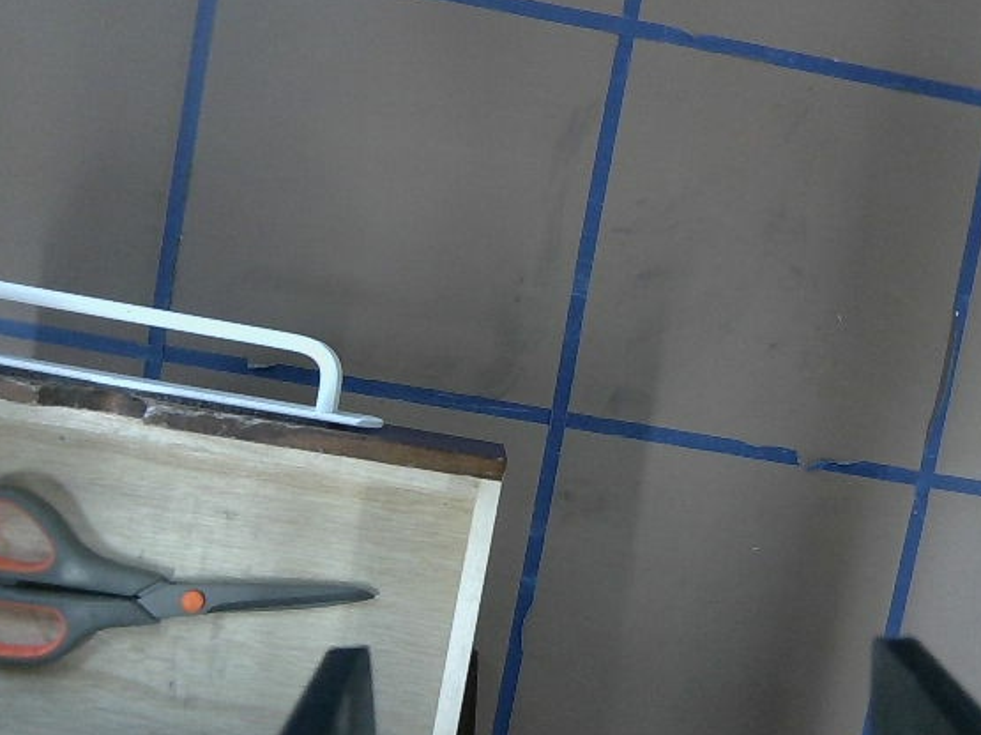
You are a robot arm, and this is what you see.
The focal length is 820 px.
Looking at this frame, should the TCP go left to align with the scissors at <53, 592>? True or false?
true
How much approach distance remains between the fingertips and the scissors at <53, 592> in inches? Digits only.
8.0
